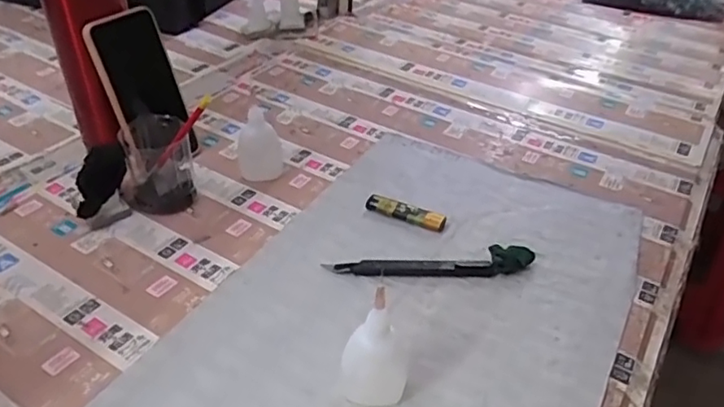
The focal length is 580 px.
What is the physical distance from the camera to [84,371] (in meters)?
0.420

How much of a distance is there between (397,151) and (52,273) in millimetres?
371

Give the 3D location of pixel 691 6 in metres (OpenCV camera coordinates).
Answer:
(0.610, -0.364, 1.073)

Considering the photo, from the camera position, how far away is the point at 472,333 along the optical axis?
0.462m

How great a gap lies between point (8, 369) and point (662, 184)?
633 mm

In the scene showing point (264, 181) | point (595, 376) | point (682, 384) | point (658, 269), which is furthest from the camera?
point (682, 384)

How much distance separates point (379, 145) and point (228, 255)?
0.778 feet

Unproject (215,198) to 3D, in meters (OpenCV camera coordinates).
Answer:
(-0.149, -0.005, 0.592)

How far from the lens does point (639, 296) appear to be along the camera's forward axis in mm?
495

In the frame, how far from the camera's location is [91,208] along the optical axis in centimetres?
53.7

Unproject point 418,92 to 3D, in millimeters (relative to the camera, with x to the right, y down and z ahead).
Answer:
(76, -148, 774)

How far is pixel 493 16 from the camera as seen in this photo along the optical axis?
3.455 ft

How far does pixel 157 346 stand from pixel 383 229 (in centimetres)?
23.0

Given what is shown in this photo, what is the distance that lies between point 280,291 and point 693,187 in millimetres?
455

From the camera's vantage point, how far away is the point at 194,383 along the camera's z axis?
0.415m

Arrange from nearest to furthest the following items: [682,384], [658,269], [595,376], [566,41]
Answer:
1. [595,376]
2. [658,269]
3. [566,41]
4. [682,384]

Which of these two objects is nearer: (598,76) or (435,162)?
(435,162)

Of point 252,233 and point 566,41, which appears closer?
point 252,233

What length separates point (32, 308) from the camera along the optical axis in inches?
18.41

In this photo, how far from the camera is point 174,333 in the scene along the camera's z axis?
0.453 metres

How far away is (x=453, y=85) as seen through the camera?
0.794 metres

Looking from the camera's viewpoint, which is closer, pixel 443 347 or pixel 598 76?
pixel 443 347

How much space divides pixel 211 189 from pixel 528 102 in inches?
16.55
